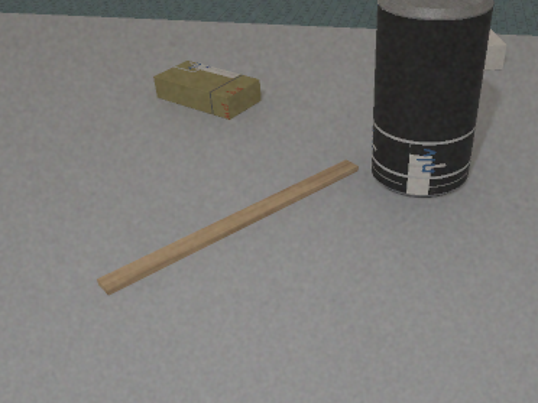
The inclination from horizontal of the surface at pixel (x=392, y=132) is 90 deg.
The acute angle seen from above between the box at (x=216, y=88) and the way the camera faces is 50 deg.
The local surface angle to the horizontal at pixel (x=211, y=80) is 0 deg.
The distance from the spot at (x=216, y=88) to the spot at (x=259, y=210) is 15.7cm.
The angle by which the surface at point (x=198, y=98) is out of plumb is 1 deg.
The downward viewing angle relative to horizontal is 34 deg.
